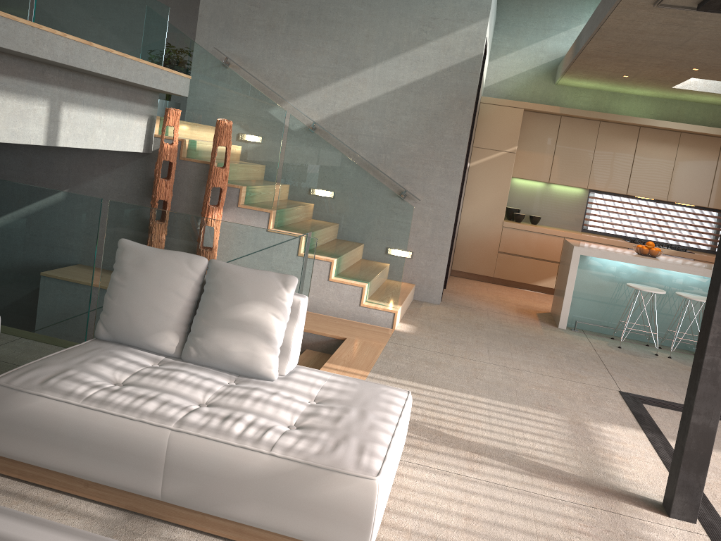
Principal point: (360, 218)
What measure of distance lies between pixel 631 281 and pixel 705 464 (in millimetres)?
3949

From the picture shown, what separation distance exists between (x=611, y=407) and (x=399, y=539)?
2543 mm

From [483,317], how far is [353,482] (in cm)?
467

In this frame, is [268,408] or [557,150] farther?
[557,150]

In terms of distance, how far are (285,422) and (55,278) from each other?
2190 mm

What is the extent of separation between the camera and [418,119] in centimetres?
682

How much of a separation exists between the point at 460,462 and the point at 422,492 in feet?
1.40

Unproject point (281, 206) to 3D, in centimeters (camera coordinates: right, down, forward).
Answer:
(-73, -11, 581)

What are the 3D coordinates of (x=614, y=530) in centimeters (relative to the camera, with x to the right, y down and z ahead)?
(114, 140, 280)

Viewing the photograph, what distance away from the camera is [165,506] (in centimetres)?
233

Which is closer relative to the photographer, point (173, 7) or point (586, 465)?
point (586, 465)

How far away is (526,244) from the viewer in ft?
28.4

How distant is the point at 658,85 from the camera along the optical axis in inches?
310

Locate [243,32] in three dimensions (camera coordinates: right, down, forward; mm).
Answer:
(-1339, -2131, 7152)

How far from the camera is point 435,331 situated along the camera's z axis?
18.8ft

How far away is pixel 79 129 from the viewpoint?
4.83 m

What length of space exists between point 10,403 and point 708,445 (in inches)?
121

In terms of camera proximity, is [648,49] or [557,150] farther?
[557,150]

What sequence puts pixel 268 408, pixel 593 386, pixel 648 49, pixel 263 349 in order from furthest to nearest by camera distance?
pixel 648 49
pixel 593 386
pixel 263 349
pixel 268 408

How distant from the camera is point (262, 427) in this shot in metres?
2.37

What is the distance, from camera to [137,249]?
3076 mm

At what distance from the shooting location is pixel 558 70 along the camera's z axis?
28.7 feet

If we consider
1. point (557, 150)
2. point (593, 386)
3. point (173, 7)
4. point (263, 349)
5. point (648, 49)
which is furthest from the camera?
point (173, 7)
